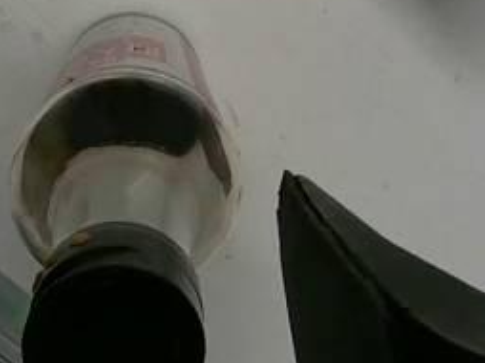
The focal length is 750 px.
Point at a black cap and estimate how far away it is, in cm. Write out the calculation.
Position in the image: (115, 341)
Opposite edges: (25, 325), (201, 325)
Span in pixels = 201 − 25 = 176 px
True span ≈ 2.9 cm
Distance from the camera = focal length × true span ÷ span in pixels = 750 × 2.9 ÷ 176 = 12.4 cm
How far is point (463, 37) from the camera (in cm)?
36.9
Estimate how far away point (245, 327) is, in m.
0.401
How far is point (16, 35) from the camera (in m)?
0.362
